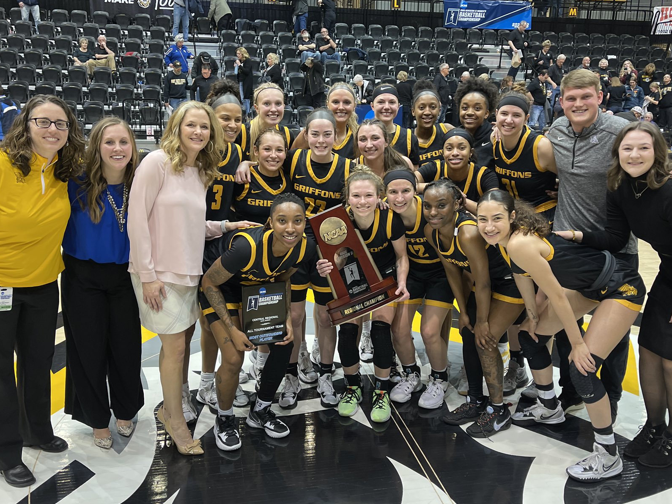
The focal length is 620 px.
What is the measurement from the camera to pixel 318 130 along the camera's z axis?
3333 mm

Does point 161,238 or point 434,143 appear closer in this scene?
point 161,238

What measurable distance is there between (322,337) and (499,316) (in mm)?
1060

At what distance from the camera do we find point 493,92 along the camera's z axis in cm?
398

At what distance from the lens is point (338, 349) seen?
3.39 metres

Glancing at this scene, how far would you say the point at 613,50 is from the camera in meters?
14.4

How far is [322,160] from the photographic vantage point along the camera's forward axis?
3.46m

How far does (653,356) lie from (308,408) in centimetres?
184

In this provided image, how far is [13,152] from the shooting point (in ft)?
8.61

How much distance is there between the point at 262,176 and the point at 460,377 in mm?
1703

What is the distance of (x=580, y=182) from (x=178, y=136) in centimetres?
196

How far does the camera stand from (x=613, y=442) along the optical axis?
286 centimetres

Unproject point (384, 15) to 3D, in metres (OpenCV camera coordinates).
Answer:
(1.15, -5.57, 14.46)

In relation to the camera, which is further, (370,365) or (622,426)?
(370,365)

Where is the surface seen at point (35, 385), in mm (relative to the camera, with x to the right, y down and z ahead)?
(-1422, 632, 2941)

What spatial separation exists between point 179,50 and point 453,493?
9305mm

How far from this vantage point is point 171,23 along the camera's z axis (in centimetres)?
1288

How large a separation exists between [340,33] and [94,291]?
460 inches

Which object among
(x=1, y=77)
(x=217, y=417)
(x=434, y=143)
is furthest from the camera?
(x=1, y=77)

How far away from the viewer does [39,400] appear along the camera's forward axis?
2.99 m

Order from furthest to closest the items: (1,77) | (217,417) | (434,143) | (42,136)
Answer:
(1,77), (434,143), (217,417), (42,136)

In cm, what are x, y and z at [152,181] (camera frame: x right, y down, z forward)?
(-81, -31, 273)
